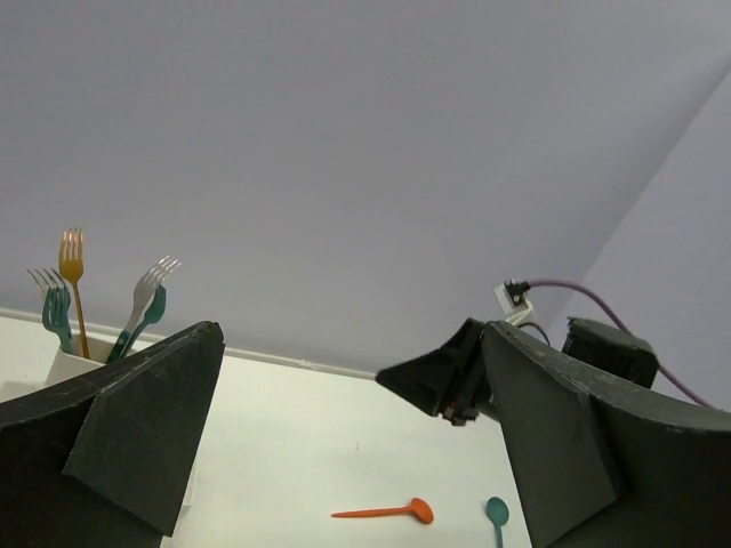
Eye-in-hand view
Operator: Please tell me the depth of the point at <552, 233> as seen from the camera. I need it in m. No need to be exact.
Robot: The camera is 0.94 m from the point at <552, 233>.
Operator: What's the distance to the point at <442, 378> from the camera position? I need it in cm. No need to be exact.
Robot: Somewhere near 44 cm.
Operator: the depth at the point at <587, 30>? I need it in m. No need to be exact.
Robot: Roughly 0.73 m.
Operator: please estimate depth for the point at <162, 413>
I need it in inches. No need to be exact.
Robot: 4 in or so.
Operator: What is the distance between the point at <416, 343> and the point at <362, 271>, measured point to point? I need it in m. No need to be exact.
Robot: I get 0.24 m.
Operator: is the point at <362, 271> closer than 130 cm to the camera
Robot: yes
